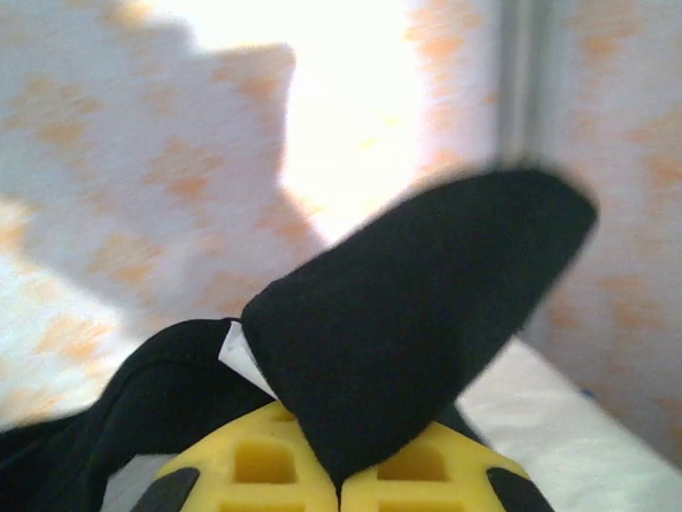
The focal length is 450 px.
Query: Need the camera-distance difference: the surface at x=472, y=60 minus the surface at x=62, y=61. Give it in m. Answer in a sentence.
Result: That's about 0.064 m.
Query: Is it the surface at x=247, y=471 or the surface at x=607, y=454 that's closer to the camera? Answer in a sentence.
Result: That's the surface at x=247, y=471.
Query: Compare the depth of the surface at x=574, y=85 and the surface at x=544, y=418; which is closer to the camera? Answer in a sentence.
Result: The surface at x=544, y=418 is closer.
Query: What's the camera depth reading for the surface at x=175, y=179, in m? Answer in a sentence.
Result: It's about 0.349 m away.
